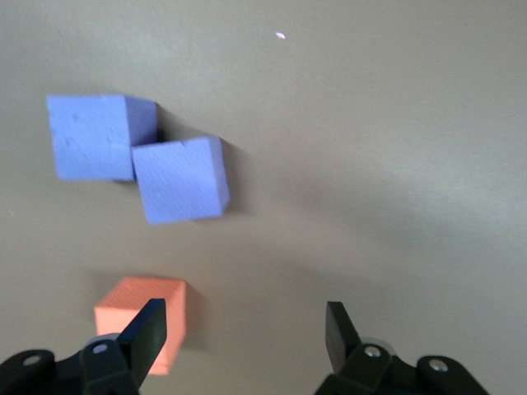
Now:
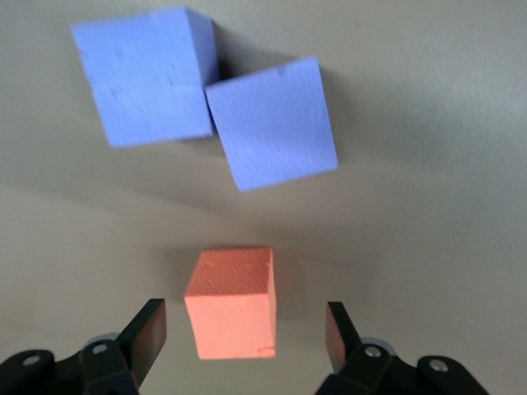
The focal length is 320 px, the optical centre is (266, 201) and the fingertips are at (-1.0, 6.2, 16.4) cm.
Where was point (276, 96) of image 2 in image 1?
[179, 159]
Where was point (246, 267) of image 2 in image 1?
[157, 292]
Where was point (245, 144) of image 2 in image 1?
[155, 189]
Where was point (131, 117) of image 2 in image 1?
[76, 160]
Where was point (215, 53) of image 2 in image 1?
[154, 125]
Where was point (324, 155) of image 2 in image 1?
[210, 203]
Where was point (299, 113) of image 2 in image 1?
[194, 173]
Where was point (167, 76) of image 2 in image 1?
[106, 136]
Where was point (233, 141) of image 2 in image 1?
[147, 187]
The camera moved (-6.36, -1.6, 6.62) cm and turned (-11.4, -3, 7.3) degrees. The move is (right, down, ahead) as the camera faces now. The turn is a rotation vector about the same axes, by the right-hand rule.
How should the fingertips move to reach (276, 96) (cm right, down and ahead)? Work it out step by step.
Same point in image 1: (179, 159)
Lens distortion: small
Without the rotation = (179, 159) rotated by (11.4, 3, -7.3) degrees = (185, 104)
Parallax in x = 185 - 276 = -91 px
Pixels from centre = 185 - 266 = -81 px
Depth = (focal length * move right - pixels from centre * move ahead) / parallax = (320 * (-6.36) - (-81) * 6.62) / (-91) = (-2035.2 - (-536.22)) / (-91) = -1498.98 / (-91) = 16.5 cm
Right of the camera = (x - centre x) * depth / focal length = (276 - 266) * 16.5 / 320 = 0.5 cm
Down from the camera = (y - centre y) * depth / focal length = (96 - 201) * 16.5 / 320 = -5.4 cm
From the fingertips = (right, down, depth) - fingertips = (0.5, -5.4, 16.5) - (-1.0, 6.2, 16.4) = (1.5, -11.6, 0.1) cm
Between the fingers? no
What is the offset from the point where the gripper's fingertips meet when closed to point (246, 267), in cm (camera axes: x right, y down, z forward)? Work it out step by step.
Same point in image 1: (157, 292)
Lens distortion: small
Without the rotation = (157, 292) rotated by (11.4, 3, -7.3) degrees = (187, 237)
Parallax in x = 187 - 246 = -59 px
Pixels from centre = 187 - 266 = -79 px
Depth = (focal length * move right - pixels from centre * move ahead) / parallax = (320 * (-6.36) - (-79) * 6.62) / (-59) = (-2035.2 - (-522.98)) / (-59) = -1512.22 / (-59) = 25.6 cm
Right of the camera = (x - centre x) * depth / focal length = (246 - 266) * 25.6 / 320 = -1.6 cm
Down from the camera = (y - centre y) * depth / focal length = (267 - 201) * 25.6 / 320 = 5.3 cm
From the fingertips = (right, down, depth) - fingertips = (-1.6, 5.3, 25.6) - (-1.0, 6.2, 16.4) = (-0.6, -0.9, 9.2) cm
Between the fingers? no
